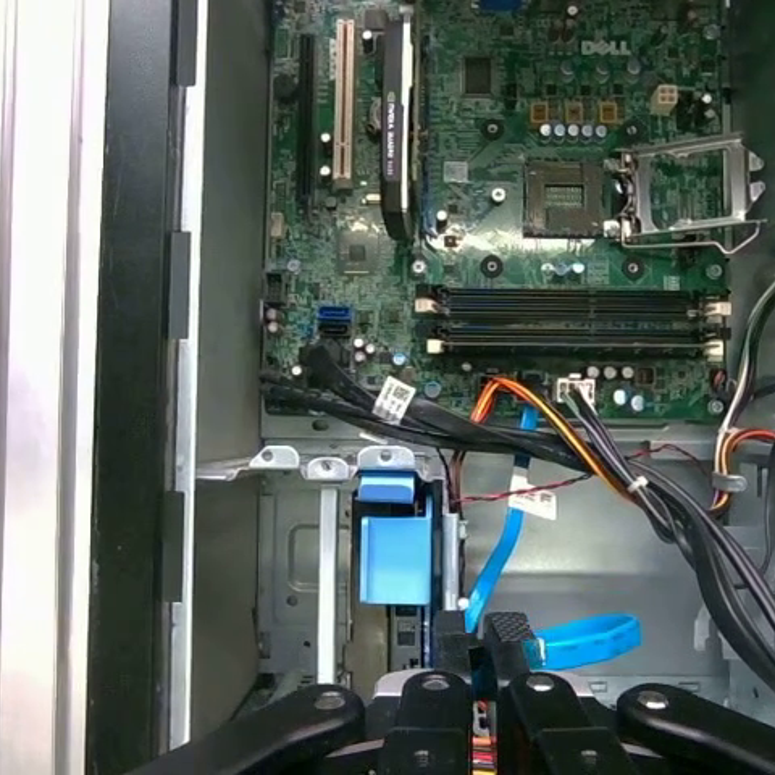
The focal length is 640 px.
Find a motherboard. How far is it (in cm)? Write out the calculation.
Location: (536, 194)
Edge pixels: (268, 210), (716, 210)
Apparent size = 716 − 268 = 448 px
Physical size ≈ 23.8 cm
Distance = focal length × physical size ÷ apparent size = 640 × 23.8 ÷ 448 = 34.0 cm
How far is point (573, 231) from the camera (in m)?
0.34
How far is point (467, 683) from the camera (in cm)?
12.1
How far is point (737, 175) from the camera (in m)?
0.32
